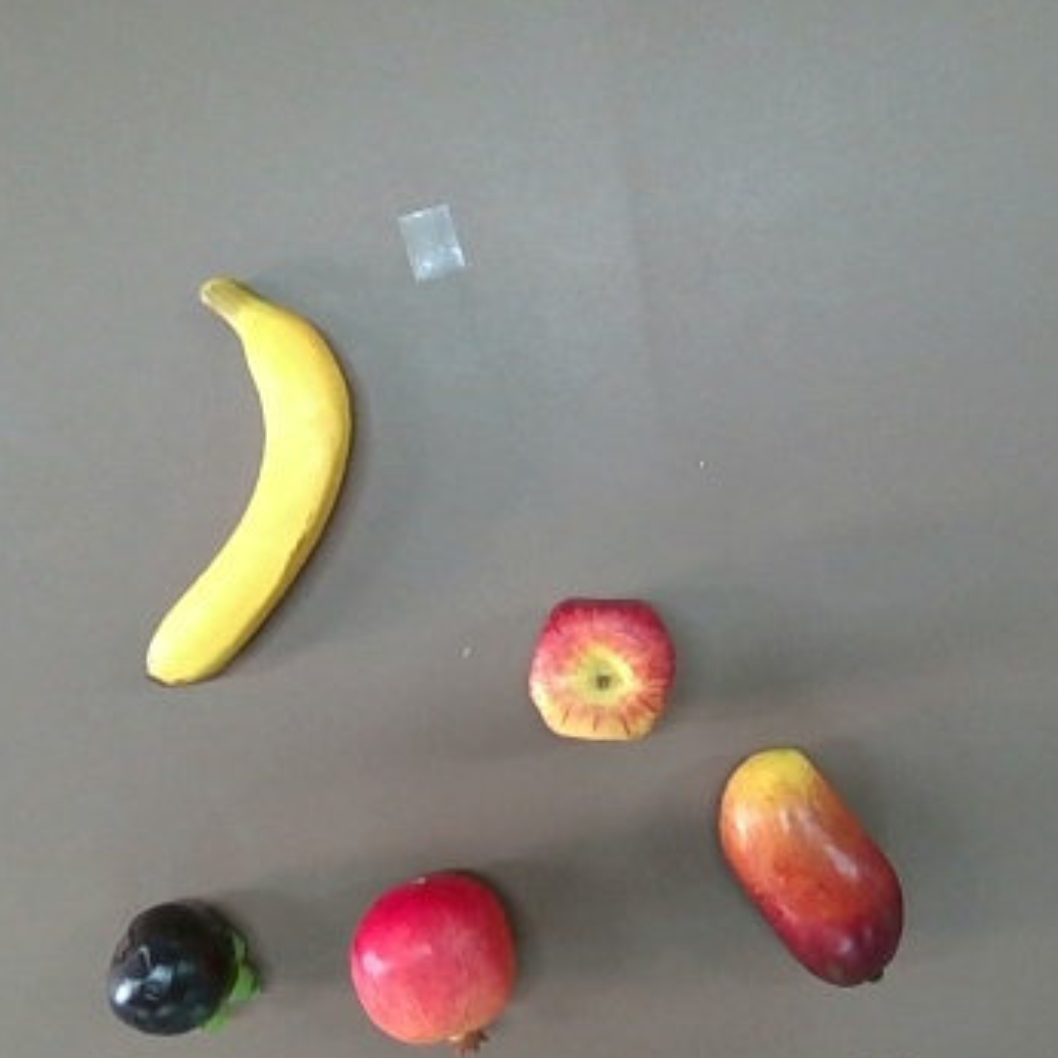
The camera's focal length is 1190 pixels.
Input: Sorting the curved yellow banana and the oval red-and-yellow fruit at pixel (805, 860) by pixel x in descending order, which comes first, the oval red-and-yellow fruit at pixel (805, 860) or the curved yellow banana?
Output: the oval red-and-yellow fruit
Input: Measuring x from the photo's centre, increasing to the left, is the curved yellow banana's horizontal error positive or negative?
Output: positive
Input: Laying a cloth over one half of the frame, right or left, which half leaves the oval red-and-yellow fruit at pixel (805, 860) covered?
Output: right
